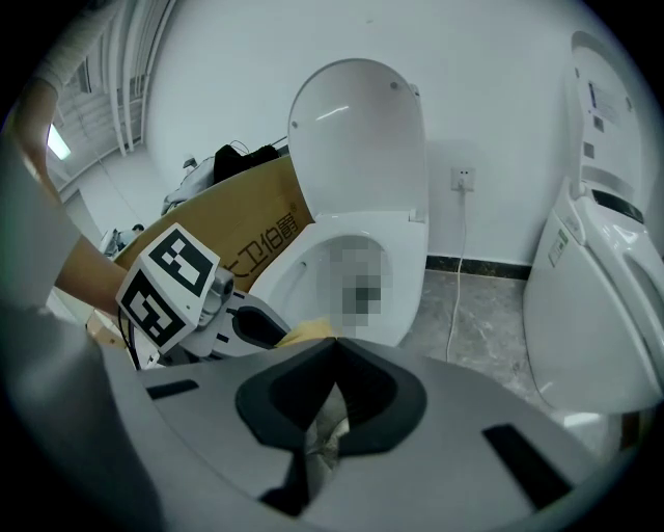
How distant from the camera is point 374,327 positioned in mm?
203

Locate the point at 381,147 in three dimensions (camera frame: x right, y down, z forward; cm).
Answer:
(10.1, -25.9, 29.6)

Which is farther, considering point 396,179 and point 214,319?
point 396,179

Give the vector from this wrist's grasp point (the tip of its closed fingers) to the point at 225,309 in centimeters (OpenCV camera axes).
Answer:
(-11.0, -0.4, 3.7)

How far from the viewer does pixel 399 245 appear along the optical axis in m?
0.31

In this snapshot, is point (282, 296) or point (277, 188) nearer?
point (282, 296)

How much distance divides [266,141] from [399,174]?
2.427ft

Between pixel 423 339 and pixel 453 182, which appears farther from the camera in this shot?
pixel 423 339

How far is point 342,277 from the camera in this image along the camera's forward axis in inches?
20.86

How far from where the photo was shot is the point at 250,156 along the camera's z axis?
0.39 m

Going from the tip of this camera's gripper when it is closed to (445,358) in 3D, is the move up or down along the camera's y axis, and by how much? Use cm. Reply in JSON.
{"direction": "down", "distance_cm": 28.4}

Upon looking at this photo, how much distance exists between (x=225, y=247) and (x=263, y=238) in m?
0.12

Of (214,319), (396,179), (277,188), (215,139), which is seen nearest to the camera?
(214,319)

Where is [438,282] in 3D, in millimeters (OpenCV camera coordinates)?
(487, 91, 666)

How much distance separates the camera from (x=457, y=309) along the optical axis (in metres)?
0.54

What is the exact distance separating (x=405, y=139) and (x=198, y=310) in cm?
41.9

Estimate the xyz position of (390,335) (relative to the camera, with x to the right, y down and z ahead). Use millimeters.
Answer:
(70, 92, 184)

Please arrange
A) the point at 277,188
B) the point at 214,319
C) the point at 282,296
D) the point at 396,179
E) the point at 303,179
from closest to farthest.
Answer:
the point at 214,319 < the point at 396,179 < the point at 282,296 < the point at 303,179 < the point at 277,188

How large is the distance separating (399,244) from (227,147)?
0.57 meters

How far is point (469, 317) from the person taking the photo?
49.6 centimetres

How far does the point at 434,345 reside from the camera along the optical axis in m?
0.48

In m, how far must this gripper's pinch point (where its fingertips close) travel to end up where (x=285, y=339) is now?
0.09

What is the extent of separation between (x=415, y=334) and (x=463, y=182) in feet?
1.92

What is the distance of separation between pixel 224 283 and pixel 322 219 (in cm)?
38.7

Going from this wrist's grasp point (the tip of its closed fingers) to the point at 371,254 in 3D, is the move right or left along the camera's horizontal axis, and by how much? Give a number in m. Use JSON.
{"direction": "right", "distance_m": 0.113}

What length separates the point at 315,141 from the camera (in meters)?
0.35

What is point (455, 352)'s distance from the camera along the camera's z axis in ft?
1.41
